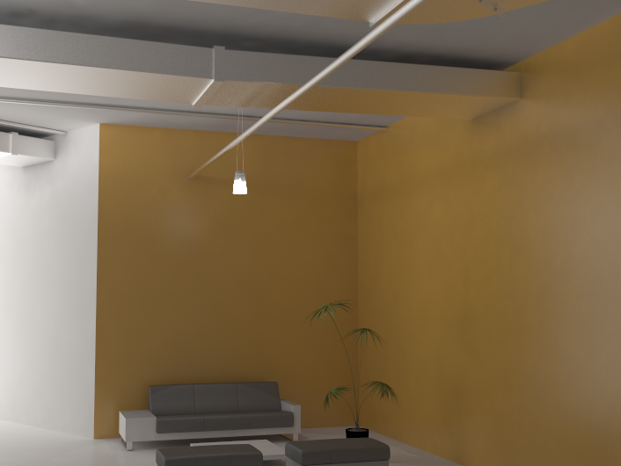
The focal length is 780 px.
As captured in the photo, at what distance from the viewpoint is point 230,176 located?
38.7 feet

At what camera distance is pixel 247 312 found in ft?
38.4

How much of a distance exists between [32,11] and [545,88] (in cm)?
501

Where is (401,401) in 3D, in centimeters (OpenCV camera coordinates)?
(126, 233, 1083)

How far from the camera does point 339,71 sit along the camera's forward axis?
773 centimetres

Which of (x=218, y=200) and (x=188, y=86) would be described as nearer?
(x=188, y=86)

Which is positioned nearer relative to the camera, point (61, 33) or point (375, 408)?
point (61, 33)

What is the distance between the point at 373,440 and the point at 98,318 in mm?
4541

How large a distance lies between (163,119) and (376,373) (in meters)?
4.84

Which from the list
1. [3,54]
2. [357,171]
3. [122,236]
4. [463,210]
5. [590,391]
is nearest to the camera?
[3,54]

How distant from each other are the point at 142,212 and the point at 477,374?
5.28m

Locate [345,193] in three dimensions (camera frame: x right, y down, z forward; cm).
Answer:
(55, -62, 1242)

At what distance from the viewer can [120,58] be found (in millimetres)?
6997

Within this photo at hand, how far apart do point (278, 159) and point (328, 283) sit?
208 centimetres

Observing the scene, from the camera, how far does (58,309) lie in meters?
11.6

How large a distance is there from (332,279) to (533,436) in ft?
15.8

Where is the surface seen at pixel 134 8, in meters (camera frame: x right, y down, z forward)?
(-1.55, -1.97, 6.81)

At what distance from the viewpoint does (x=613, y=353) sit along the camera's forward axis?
23.0 feet

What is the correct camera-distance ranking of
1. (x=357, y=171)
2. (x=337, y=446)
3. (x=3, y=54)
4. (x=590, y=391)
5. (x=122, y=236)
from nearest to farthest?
1. (x=3, y=54)
2. (x=590, y=391)
3. (x=337, y=446)
4. (x=122, y=236)
5. (x=357, y=171)

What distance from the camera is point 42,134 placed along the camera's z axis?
39.2 ft

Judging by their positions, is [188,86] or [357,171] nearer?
[188,86]

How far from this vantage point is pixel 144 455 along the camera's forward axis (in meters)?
9.72

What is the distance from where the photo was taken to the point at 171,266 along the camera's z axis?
11.4m
